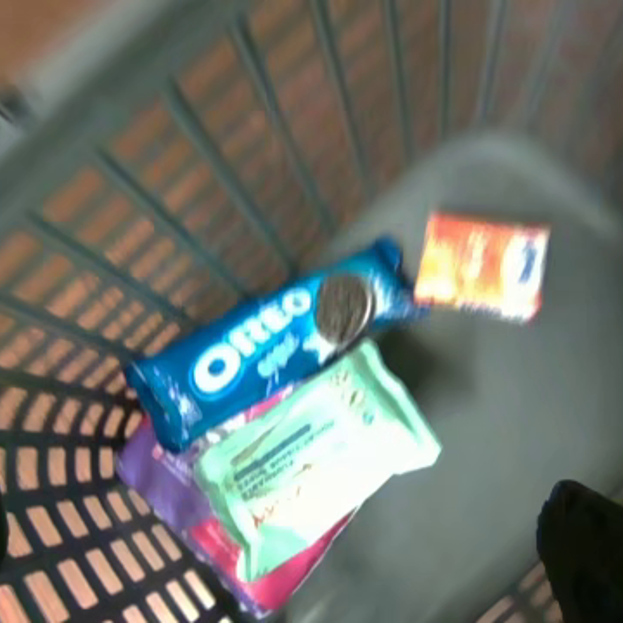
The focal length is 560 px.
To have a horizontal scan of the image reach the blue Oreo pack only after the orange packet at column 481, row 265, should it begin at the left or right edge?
right
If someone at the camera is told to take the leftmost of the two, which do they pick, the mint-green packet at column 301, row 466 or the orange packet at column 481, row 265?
the mint-green packet
